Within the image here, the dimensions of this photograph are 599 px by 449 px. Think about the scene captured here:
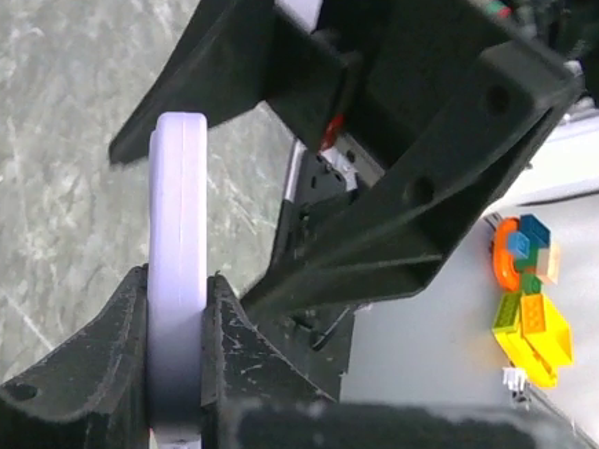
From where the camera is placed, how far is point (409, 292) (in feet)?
0.76

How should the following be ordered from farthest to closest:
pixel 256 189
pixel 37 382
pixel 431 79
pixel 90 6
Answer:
pixel 256 189, pixel 90 6, pixel 431 79, pixel 37 382

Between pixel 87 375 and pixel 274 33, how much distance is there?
193 mm

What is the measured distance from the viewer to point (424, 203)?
0.595 ft

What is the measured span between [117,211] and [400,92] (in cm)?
28.9

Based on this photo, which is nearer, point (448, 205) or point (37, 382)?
point (37, 382)

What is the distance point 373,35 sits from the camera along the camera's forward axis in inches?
8.40

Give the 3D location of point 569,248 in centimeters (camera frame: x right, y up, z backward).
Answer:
(55.5, -5.0, -133.6)

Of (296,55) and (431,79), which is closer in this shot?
(431,79)

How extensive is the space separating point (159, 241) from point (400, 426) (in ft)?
0.30

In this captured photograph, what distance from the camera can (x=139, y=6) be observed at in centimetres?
52.3

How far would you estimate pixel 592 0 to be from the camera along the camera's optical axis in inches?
9.33

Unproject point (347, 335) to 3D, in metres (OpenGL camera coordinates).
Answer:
(0.046, -0.112, -0.616)

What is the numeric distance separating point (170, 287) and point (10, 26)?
0.38 meters

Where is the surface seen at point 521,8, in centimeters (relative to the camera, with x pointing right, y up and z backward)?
(7.6, 7.5, -21.9)

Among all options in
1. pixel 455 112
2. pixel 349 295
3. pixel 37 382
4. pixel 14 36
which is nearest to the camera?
pixel 37 382

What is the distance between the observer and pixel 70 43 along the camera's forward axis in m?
0.45

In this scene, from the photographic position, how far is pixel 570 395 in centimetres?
200.4

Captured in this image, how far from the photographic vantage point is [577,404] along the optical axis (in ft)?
6.72

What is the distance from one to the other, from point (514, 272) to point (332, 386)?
1.706 feet

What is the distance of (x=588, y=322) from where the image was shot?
5.296 ft

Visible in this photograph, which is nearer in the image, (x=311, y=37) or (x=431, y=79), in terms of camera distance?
(x=431, y=79)

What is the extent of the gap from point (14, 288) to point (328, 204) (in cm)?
33.4
